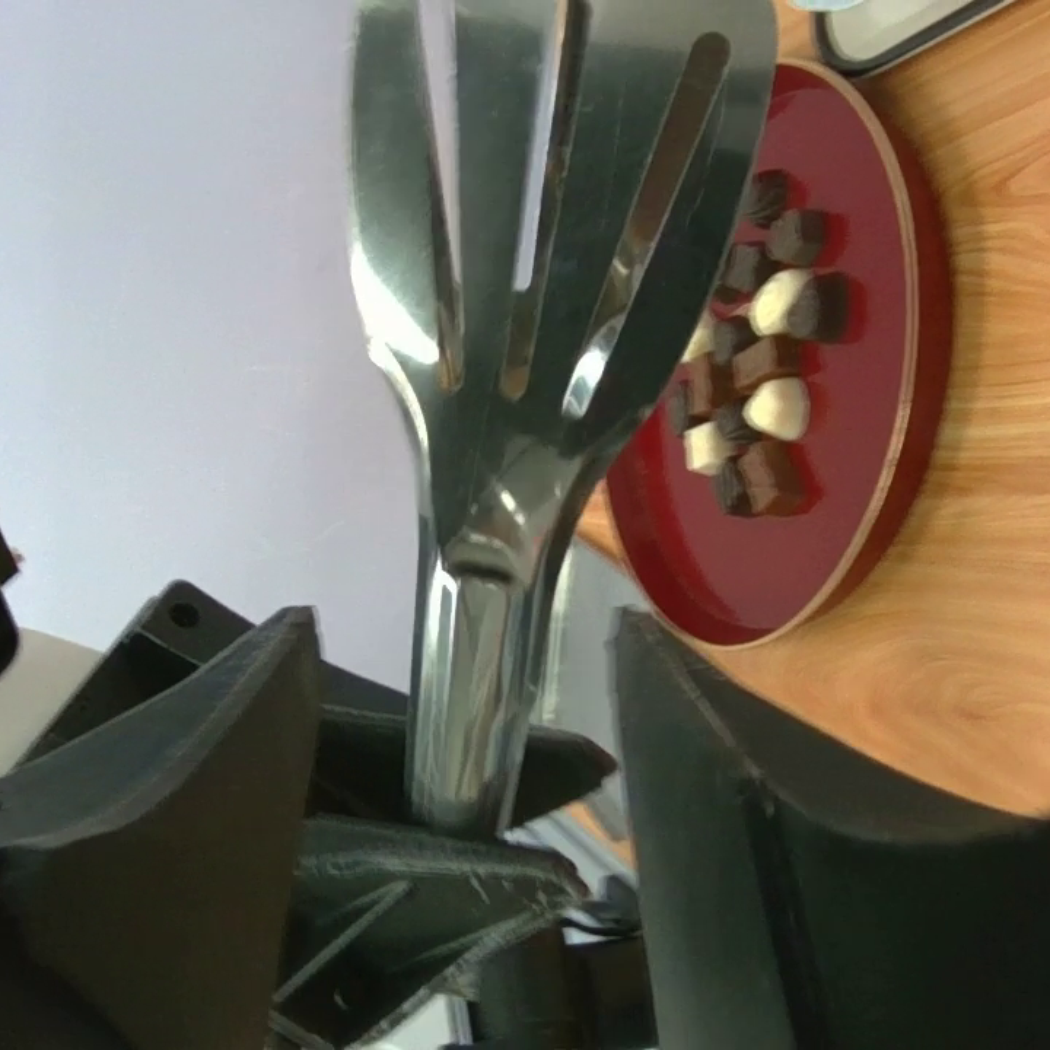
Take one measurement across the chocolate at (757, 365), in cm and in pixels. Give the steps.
Real size ≈ 3.7 cm
Endpoints: (732, 376), (799, 349)
Size in the image = √((799 − 732)² + (376 − 349)²) = 72 px
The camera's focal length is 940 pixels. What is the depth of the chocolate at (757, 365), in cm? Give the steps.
Depth = focal length × real size ÷ size in the image = 940 × 3.7 ÷ 72 = 48.3 cm
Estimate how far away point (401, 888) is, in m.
0.20
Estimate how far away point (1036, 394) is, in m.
0.34
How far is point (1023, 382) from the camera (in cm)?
34.6
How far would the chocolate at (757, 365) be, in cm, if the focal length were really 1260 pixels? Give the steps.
Depth = focal length × real size ÷ size in the image = 1260 × 3.7 ÷ 72 = 64.8 cm
